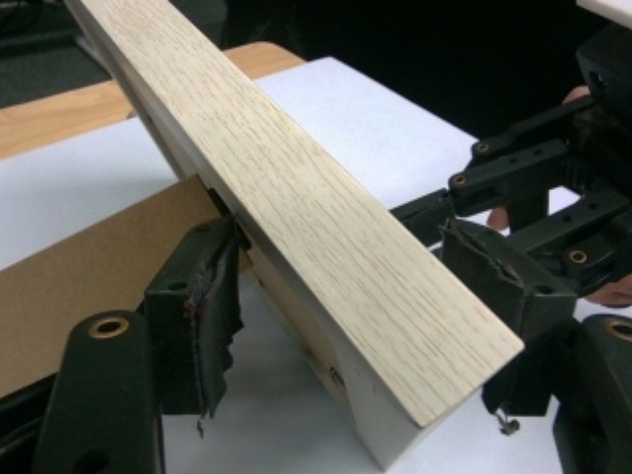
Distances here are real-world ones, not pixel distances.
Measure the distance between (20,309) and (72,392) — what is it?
0.409 feet

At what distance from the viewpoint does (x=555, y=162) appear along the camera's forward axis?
7.32 inches

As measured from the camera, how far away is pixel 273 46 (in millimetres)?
600

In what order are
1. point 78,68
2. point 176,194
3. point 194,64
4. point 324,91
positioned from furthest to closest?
point 78,68, point 324,91, point 176,194, point 194,64

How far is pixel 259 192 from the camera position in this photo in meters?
0.086

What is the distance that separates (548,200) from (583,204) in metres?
0.042

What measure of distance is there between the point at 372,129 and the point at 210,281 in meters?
0.407

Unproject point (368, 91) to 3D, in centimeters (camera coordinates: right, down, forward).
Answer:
(6.3, -17.6, 52.2)

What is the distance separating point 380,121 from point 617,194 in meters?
0.337

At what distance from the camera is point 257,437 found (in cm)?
22.5

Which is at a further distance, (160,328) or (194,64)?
(194,64)

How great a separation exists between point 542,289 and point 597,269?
0.317 ft

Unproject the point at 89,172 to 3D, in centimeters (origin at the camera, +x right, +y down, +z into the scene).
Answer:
(-17.9, -5.1, 33.2)

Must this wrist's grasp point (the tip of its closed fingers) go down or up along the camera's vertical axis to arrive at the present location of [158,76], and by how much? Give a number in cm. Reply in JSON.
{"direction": "up", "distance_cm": 5.0}

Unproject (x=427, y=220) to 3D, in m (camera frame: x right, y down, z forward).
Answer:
(0.051, -0.008, 0.198)

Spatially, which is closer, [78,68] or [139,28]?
[139,28]

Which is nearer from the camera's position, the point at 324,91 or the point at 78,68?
the point at 324,91

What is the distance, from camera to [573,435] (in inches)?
2.76

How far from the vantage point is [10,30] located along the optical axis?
1.559 meters

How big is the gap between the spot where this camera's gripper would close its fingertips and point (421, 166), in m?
0.342

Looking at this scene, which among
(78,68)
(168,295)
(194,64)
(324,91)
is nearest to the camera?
(168,295)

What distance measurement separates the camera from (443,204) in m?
0.196

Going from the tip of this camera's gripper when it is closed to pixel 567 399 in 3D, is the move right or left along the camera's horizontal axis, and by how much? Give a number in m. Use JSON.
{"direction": "right", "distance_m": 0.037}

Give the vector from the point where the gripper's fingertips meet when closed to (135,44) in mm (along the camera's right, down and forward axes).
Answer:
(-59, -65, 12)

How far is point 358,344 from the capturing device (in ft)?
0.226

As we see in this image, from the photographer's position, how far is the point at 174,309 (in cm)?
7.1

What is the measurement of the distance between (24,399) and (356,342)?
50 mm
